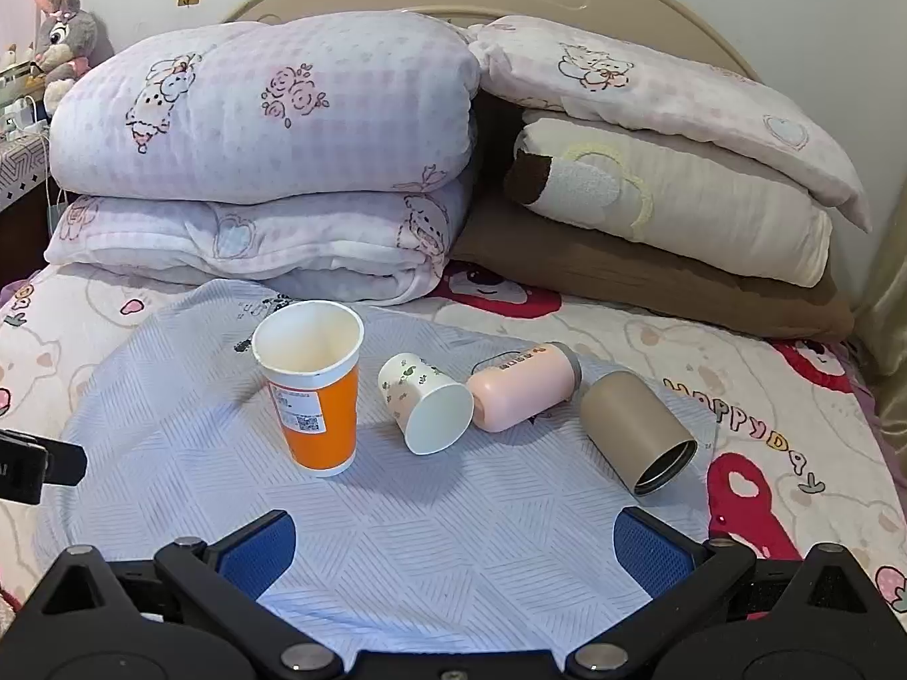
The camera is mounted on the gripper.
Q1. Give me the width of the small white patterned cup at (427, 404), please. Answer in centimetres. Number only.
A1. 6.8

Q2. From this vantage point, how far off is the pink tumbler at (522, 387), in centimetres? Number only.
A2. 45.9

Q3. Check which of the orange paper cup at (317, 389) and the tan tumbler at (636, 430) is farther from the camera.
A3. tan tumbler

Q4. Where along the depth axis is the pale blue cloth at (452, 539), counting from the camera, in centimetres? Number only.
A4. 39.6

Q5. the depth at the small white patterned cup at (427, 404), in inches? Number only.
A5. 16.6

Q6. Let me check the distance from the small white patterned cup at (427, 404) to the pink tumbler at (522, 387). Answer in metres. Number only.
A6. 0.096

